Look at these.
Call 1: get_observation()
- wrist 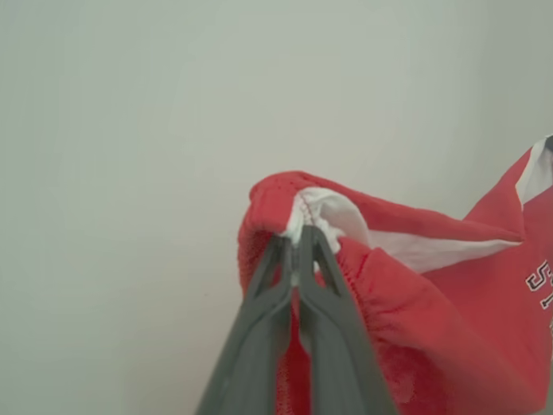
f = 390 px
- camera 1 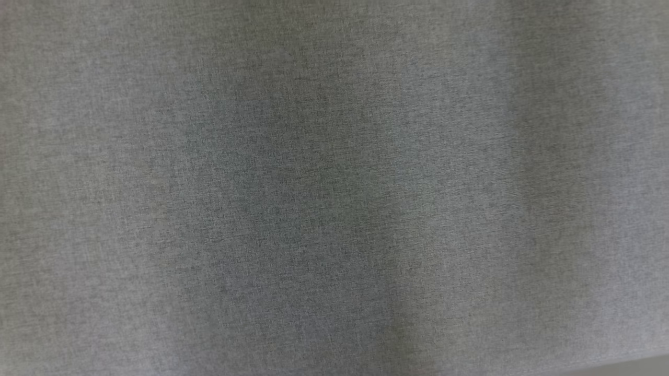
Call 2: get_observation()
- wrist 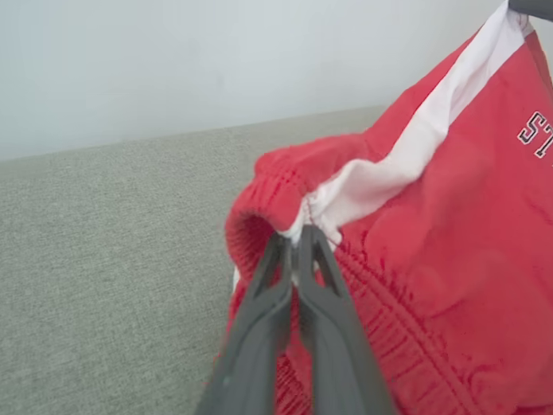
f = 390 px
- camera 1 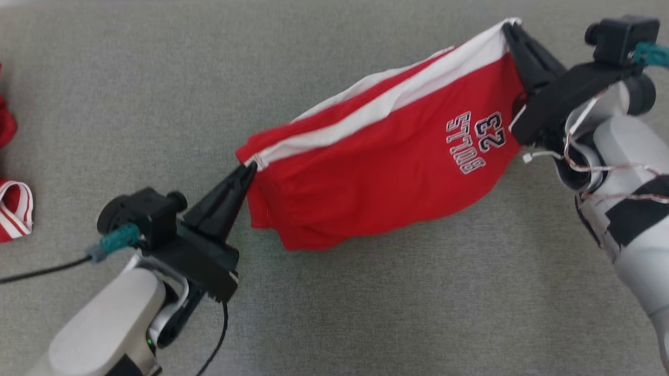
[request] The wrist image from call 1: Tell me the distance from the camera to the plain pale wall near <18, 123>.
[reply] 19.9 cm
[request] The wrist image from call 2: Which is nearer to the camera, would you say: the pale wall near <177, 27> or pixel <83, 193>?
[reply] Pixel <83, 193>
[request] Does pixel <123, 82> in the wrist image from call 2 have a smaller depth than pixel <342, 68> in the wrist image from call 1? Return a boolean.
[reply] False
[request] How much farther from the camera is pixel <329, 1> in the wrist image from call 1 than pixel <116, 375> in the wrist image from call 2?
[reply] 13.6 cm
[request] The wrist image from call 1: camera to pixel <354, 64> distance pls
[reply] 33.1 cm
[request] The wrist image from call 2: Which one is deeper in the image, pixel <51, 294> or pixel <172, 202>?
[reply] Pixel <172, 202>
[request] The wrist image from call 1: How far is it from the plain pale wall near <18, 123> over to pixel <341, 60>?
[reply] 23.4 cm
